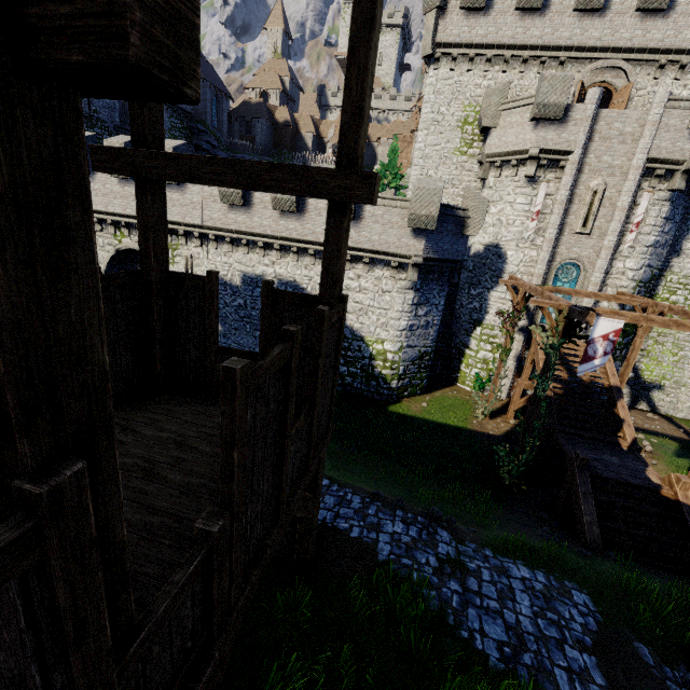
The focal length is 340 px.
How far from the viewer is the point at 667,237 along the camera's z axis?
63.2ft

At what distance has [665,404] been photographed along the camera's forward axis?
73.5 feet

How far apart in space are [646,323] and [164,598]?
1441 cm

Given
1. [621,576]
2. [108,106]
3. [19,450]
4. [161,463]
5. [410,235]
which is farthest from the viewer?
[108,106]

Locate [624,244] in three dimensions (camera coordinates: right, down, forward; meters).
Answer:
(15.22, -5.48, 18.77)

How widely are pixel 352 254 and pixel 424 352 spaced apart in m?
7.14

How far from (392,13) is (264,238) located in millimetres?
78034

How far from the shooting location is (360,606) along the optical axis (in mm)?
5688

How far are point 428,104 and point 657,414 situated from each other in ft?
79.8

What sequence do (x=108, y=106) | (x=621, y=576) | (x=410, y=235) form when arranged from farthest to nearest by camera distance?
(x=108, y=106)
(x=410, y=235)
(x=621, y=576)

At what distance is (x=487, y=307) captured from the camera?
21.6m

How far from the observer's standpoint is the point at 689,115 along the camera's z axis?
16328 mm

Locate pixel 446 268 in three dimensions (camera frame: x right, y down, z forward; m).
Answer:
(5.49, -4.10, 18.59)

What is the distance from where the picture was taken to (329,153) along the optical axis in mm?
60000

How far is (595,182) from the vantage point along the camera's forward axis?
1816 centimetres

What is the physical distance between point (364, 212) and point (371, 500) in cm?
1348

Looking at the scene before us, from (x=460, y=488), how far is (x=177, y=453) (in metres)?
11.3

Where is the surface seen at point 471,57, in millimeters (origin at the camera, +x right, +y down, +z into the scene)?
(7527, -17073, 20500)

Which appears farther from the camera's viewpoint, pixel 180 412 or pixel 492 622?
pixel 492 622

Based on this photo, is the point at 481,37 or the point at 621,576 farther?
the point at 481,37

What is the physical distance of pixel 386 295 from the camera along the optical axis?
18.6m

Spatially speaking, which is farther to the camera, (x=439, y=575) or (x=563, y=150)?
(x=563, y=150)

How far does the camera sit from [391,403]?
20.1 m
